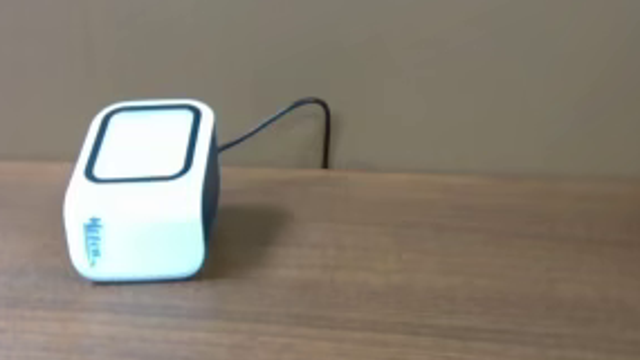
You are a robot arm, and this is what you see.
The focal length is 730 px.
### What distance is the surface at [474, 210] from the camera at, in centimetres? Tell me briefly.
Roughly 55.8 cm.

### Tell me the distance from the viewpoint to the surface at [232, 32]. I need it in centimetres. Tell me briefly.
Roughly 61.7 cm from the viewpoint.

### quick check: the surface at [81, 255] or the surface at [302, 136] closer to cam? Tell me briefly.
The surface at [81, 255], it seems.

